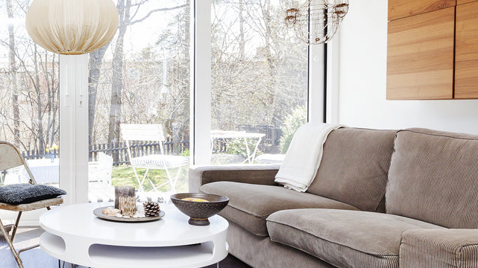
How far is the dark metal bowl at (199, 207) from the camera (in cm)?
291.8
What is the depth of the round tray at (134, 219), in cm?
301.2
